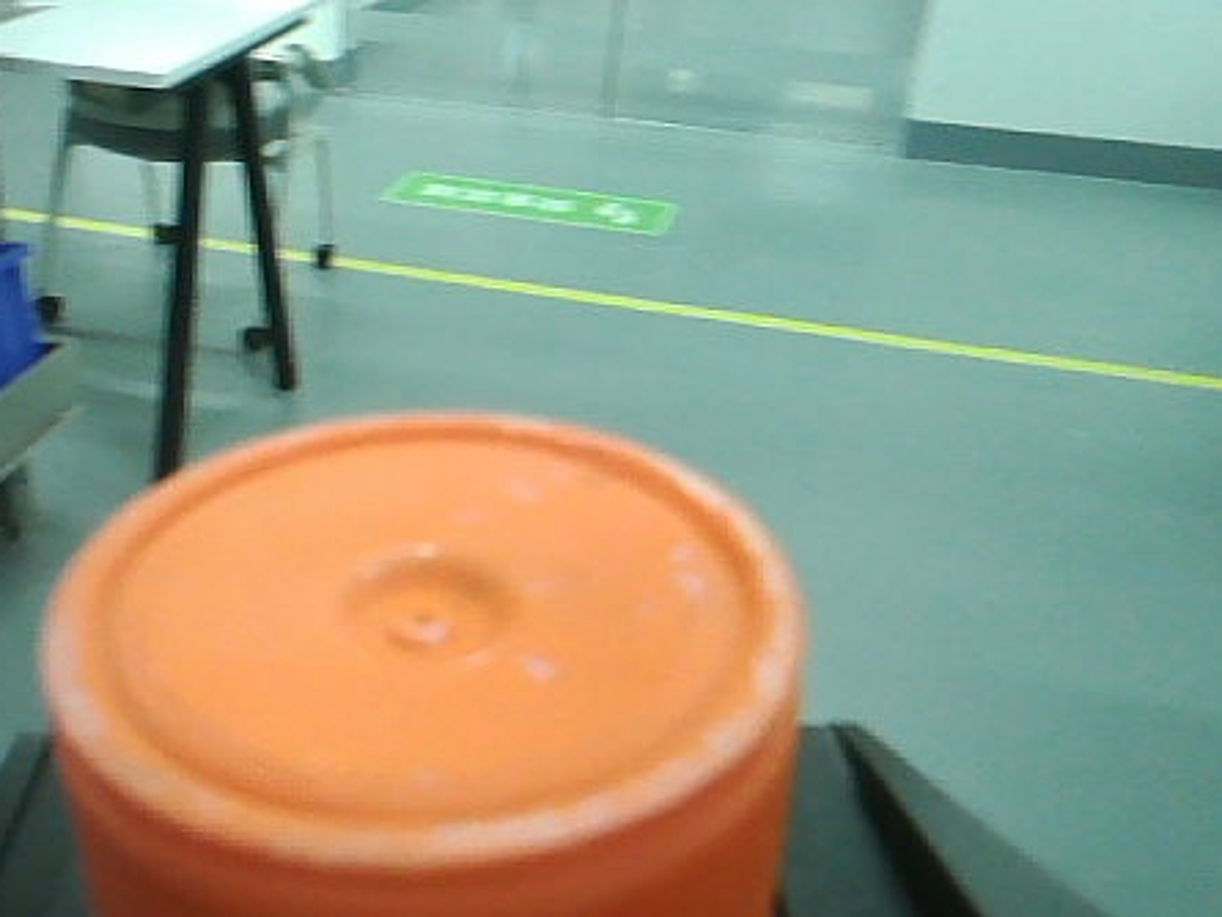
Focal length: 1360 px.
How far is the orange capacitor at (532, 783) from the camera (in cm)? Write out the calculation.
True size ≈ 4.0 cm
Endpoints: (61, 783), (792, 783)
Size in the image = 792 − 61 = 731 px
Distance = focal length × true size ÷ size in the image = 1360 × 4.0 ÷ 731 = 7.4 cm
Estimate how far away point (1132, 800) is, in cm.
165.9
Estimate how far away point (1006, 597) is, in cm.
206.4
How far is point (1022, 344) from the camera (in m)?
2.947
